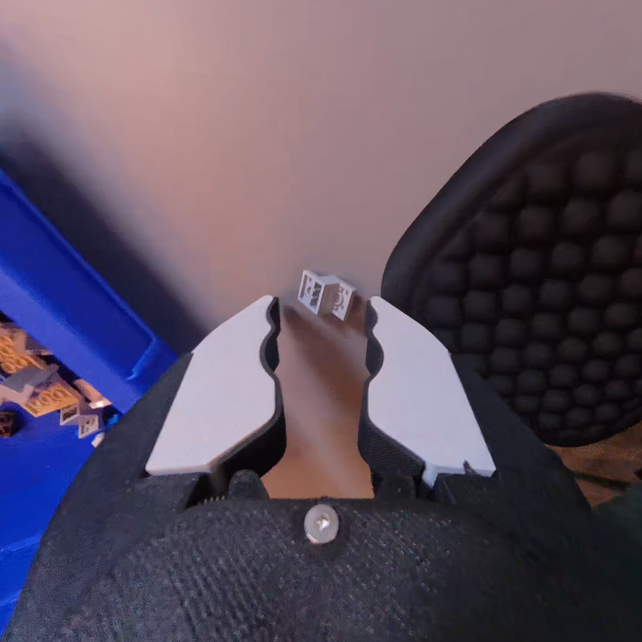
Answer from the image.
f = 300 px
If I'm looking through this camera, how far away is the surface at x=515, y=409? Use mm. 160
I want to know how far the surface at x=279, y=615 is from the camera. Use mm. 40
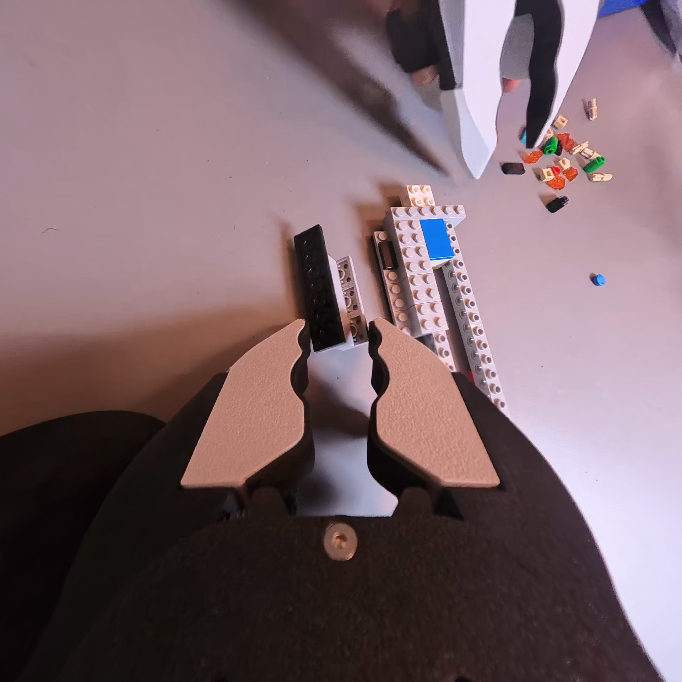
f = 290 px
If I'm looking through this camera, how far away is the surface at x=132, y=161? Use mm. 147
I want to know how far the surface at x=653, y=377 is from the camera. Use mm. 199
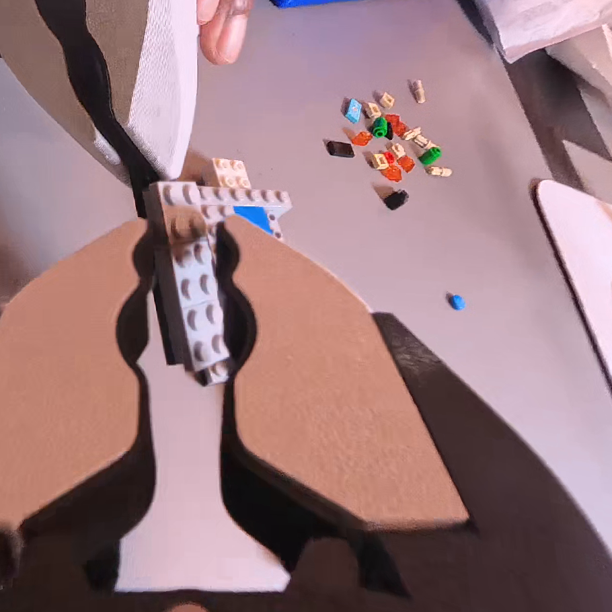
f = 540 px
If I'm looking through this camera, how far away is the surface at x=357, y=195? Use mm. 292
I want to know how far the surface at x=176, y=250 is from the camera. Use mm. 136
